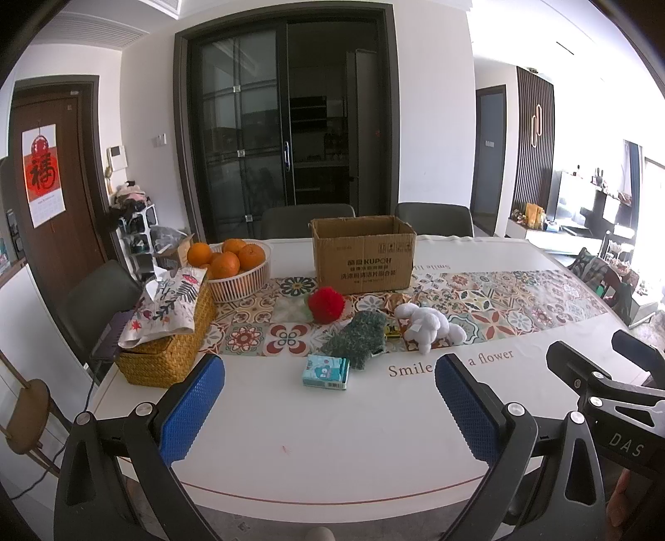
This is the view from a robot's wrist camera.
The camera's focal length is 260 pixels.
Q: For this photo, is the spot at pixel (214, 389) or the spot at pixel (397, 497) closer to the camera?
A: spot at pixel (214, 389)
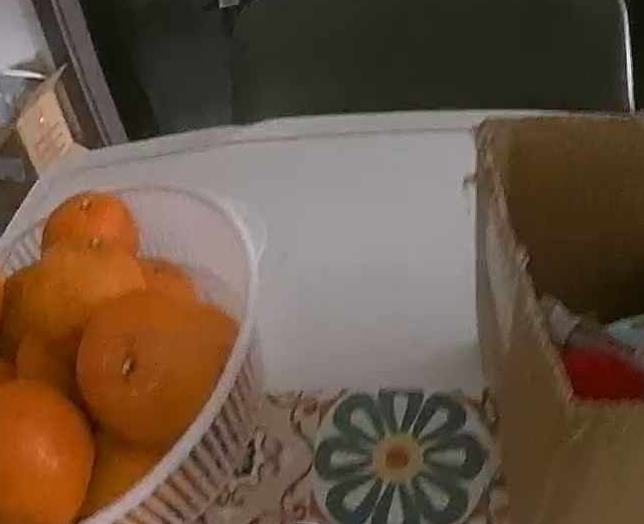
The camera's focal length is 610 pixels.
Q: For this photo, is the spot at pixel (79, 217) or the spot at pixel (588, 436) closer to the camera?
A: spot at pixel (588, 436)
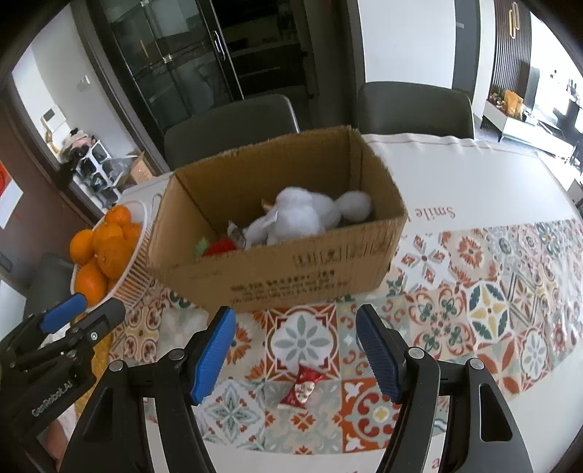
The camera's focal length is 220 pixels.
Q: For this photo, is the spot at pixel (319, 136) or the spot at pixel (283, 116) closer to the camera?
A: spot at pixel (319, 136)
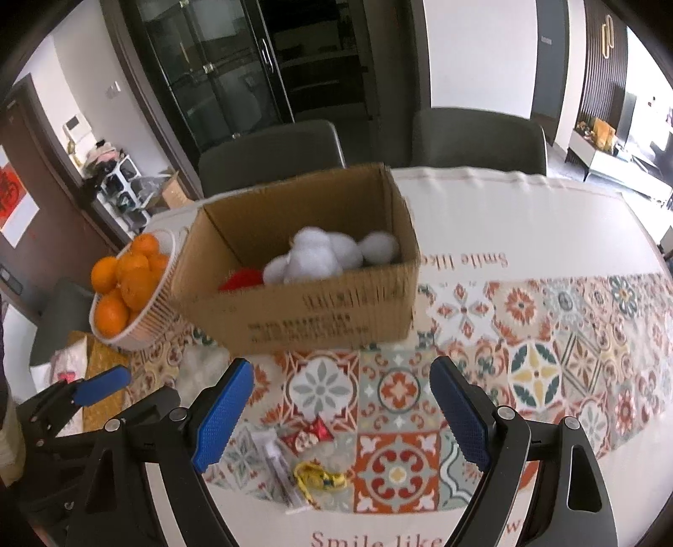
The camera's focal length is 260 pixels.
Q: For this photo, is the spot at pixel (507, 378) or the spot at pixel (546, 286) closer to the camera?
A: spot at pixel (507, 378)
